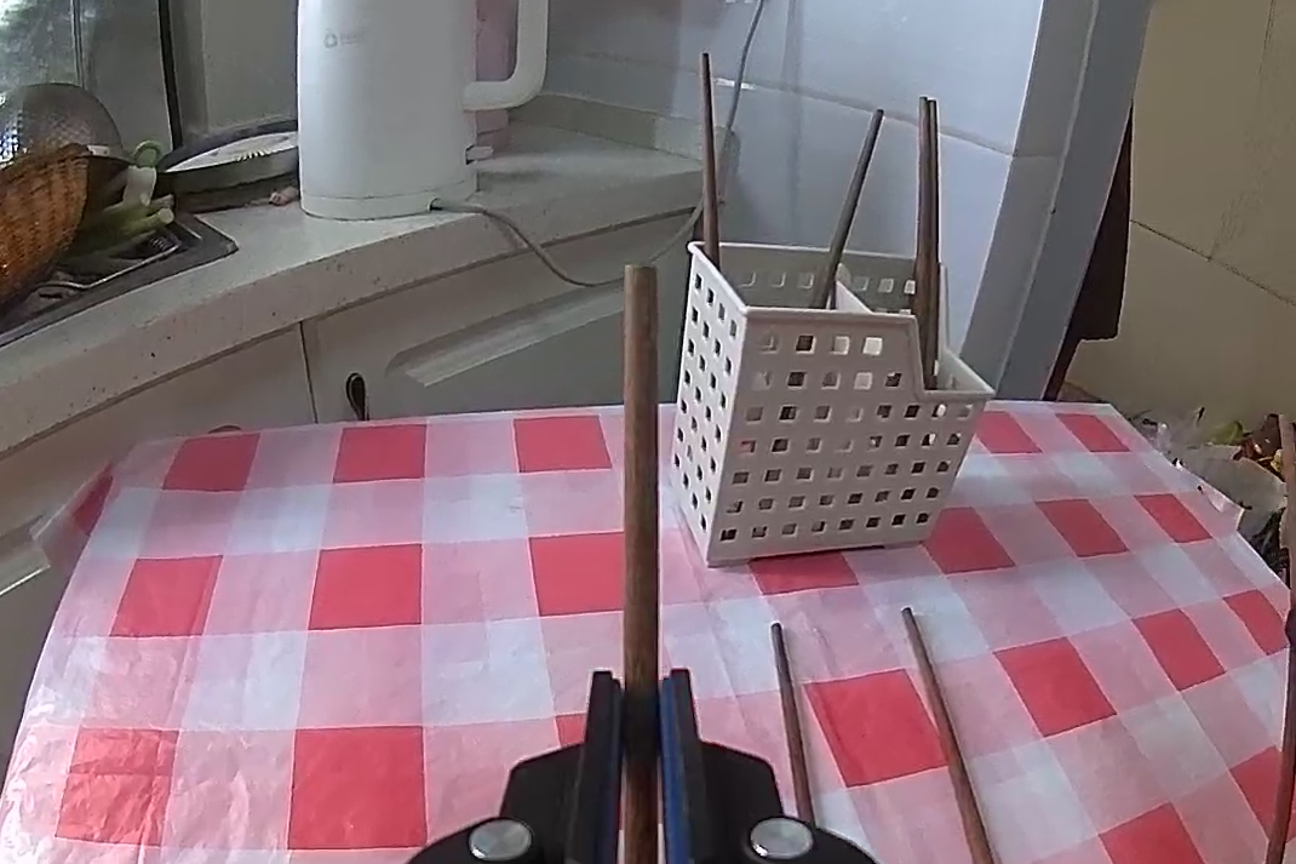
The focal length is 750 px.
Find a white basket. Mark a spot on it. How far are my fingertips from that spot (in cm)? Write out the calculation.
Where the fingertips would meet: at (640, 708), depth: about 13.1 cm
White basket: at (815, 440), depth: about 35.4 cm
Forward = object depth - fingertip depth = 35.4 - 13.1 = 22.3 cm
Right of the fingertips: about 8.4 cm
Down from the fingertips: about -7.0 cm
Straight-line distance = sqrt(forward^2 + right^2 + down^2) = sqrt(22.3^2 + 8.4^2 + (-7.0)^2) = 24.8 cm
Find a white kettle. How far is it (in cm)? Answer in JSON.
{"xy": [385, 24], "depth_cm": 43.3}
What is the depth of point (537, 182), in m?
0.62
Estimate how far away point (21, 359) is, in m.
0.34
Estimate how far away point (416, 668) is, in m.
0.32
